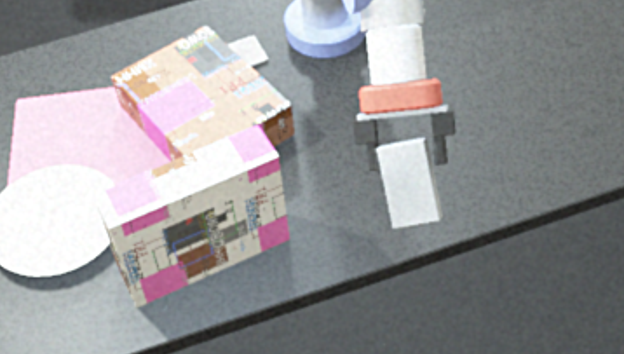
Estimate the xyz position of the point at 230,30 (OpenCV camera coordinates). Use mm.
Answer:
(-125, -225, 1640)

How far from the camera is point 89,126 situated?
1527mm

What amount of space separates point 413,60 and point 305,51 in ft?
1.433

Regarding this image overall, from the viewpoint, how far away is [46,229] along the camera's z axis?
1405 mm

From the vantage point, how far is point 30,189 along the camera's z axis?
1.440 meters

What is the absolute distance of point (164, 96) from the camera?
1469 mm

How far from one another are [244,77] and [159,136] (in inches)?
5.69

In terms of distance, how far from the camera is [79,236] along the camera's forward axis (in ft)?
4.573

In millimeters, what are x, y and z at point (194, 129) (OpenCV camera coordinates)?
(-157, -63, 1425)

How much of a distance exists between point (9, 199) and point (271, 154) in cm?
40.1

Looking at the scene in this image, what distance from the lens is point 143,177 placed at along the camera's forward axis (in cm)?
124.3

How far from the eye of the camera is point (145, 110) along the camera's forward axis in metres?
1.454

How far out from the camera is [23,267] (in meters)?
1.350

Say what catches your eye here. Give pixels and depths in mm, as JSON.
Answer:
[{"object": "box", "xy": [196, 215], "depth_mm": 1254}, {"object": "block", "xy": [410, 183], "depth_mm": 1185}, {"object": "plate", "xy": [47, 222], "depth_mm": 1413}]
